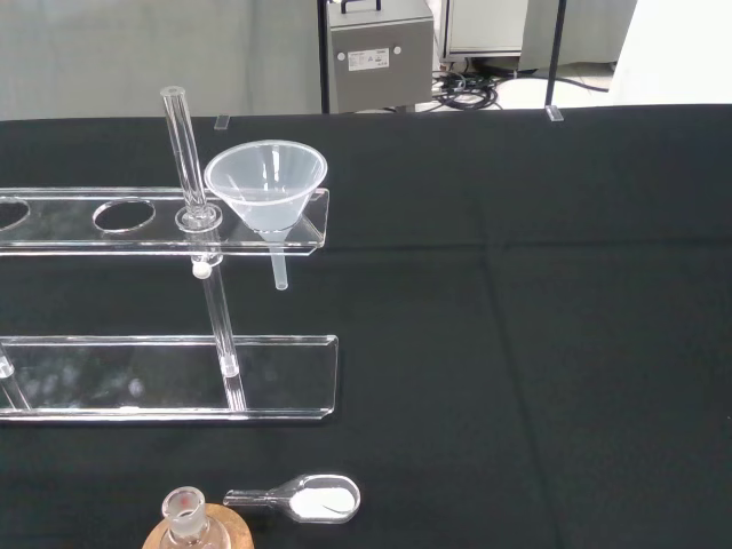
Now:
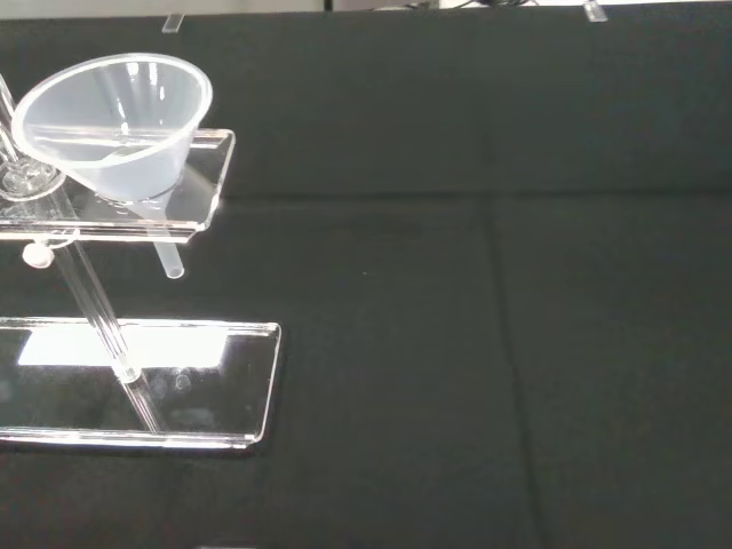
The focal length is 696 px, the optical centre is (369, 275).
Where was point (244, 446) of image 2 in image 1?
[320, 417]
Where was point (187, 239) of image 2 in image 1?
[307, 253]
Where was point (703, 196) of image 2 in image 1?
[641, 246]
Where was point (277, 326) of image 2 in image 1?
[335, 337]
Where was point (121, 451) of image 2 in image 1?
[230, 423]
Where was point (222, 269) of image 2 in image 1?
[287, 300]
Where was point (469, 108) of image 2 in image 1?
[462, 184]
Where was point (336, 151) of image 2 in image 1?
[363, 216]
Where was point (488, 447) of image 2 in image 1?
[497, 415]
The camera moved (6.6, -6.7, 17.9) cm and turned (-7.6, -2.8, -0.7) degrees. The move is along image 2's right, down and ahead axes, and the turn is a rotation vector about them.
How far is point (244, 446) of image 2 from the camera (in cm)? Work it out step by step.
Match in image 1: (320, 417)
Lens distortion: small
With the camera's turn undone = (320, 417) rotated by (7.6, 2.8, 0.7) degrees = (354, 322)
Disparity in y = 322 - 446 = -124 px
Pixels from centre = 322 - 275 = 47 px
Depth = (focal length * move down - pixels from centre * move ahead) / disparity = (696 * (-6.7) - 47 * 17.9) / (-124) = (-4663.2 - 841.3) / (-124) = -5504.5 / (-124) = 44.4 cm
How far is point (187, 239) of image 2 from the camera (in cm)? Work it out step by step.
Match in image 1: (307, 253)
Lens distortion: small
With the camera's turn undone = (307, 253) rotated by (7.6, 2.8, 0.7) degrees = (341, 159)
Disparity in x = 341 - 187 = 154 px
Pixels from centre = 341 - 369 = -28 px
Depth = (focal length * move right - pixels from centre * move ahead) / disparity = (696 * 6.6 - (-28) * 17.9) / 154 = (4593.6 - (-501.2)) / 154 = 5094.8 / 154 = 33.1 cm
